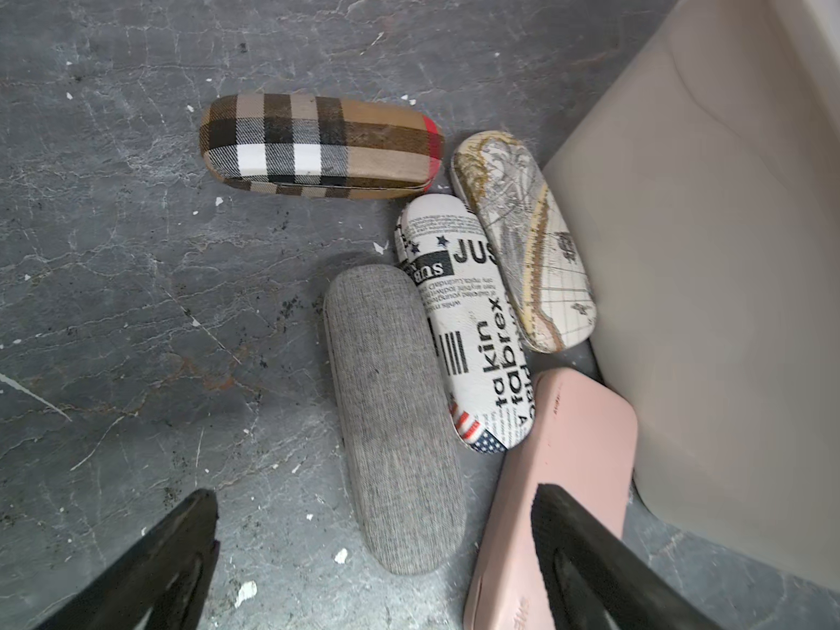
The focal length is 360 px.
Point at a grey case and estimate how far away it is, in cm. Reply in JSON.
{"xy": [394, 415], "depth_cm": 19.7}
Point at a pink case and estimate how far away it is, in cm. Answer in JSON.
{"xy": [574, 451], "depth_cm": 22.1}
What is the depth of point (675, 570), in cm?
24.9
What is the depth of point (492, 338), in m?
0.222
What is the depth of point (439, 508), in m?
0.192
